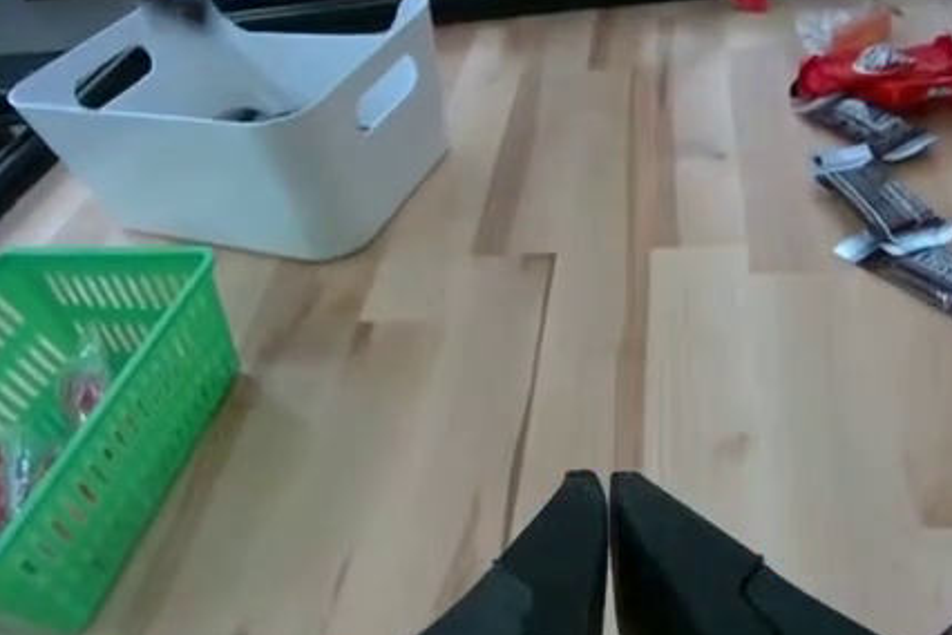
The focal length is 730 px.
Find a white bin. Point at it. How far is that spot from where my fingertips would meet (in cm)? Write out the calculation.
Where the fingertips would meet: pixel (607, 502), depth ≈ 11.0 cm
White bin: pixel (289, 186), depth ≈ 32.6 cm
Ahead = object depth − fingertip depth = 32.6 − 11.0 = 21.6 cm
Right of the fingertips ≈ -12.3 cm
Down from the fingertips ≈ -10.4 cm
Straight-line distance = √(ahead² + right² + down²) = √(21.6² + (-12.3)² + (-10.4)²) = 26.9 cm
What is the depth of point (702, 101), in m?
0.414
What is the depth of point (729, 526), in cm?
23.5
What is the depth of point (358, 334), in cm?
32.4
